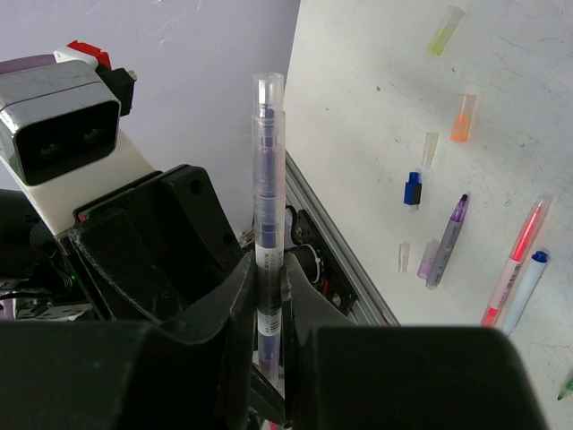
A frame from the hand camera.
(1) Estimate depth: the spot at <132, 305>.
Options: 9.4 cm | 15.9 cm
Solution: 15.9 cm
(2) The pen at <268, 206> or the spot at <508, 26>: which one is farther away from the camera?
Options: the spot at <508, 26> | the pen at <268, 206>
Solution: the spot at <508, 26>
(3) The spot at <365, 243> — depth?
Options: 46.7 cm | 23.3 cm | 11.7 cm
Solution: 46.7 cm
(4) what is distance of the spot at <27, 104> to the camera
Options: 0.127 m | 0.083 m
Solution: 0.127 m
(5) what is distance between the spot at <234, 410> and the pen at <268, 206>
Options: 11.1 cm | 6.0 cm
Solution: 6.0 cm
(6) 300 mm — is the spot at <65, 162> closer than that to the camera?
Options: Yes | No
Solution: Yes
